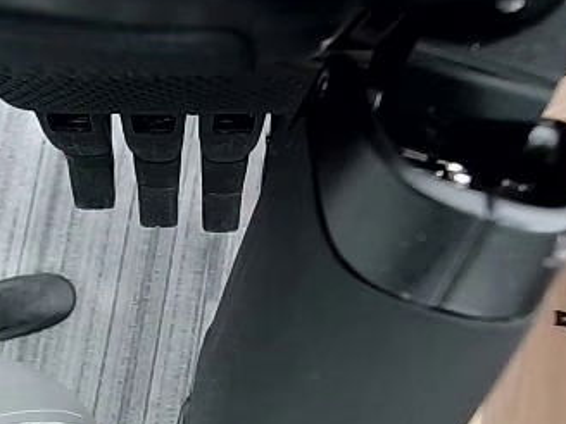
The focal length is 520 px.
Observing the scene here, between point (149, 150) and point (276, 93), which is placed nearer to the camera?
point (276, 93)

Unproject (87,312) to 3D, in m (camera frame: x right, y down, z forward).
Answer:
(-0.237, 0.123, 0.609)

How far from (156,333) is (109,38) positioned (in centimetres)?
62.5

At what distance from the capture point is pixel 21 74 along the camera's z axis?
0.069m

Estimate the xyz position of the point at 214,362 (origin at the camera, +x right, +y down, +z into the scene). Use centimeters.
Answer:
(-1.1, 2.4, 8.2)

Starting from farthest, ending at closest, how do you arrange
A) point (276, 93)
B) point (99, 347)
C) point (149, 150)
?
1. point (99, 347)
2. point (149, 150)
3. point (276, 93)

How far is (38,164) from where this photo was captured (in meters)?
0.599

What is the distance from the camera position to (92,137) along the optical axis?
130 mm

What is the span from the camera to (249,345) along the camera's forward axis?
75 millimetres

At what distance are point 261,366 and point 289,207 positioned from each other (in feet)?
0.076

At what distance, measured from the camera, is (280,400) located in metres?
0.074

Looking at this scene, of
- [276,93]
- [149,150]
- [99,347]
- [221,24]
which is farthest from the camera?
[99,347]

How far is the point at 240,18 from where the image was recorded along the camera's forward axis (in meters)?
0.056

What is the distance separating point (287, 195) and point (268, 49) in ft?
0.060

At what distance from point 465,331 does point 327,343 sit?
0.63 inches

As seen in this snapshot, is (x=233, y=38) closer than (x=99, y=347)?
Yes

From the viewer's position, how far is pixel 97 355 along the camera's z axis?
0.610m

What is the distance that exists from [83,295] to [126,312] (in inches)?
2.25

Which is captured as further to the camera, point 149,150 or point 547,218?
point 149,150

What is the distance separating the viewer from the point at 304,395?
0.072 meters

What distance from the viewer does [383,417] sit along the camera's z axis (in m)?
0.071

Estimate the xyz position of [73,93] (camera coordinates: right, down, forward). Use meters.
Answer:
(-0.034, -0.019, 0.082)
